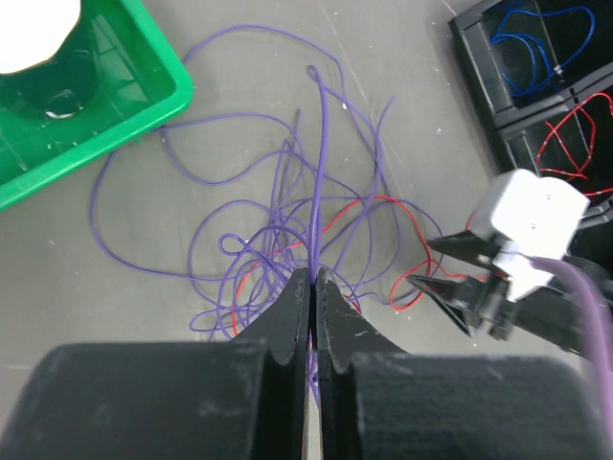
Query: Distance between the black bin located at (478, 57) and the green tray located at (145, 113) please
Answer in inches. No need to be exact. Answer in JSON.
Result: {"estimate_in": 13}
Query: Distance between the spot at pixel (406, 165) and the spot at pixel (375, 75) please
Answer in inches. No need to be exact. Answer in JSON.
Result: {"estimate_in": 4}
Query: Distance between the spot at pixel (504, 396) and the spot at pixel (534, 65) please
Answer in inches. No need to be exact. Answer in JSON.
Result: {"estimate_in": 21}
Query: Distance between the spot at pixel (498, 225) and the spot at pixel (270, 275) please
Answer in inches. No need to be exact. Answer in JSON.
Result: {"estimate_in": 8}
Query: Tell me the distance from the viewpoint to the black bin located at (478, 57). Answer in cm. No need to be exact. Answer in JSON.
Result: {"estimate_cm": 38}
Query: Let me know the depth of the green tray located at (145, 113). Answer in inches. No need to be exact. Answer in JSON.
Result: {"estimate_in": 9}
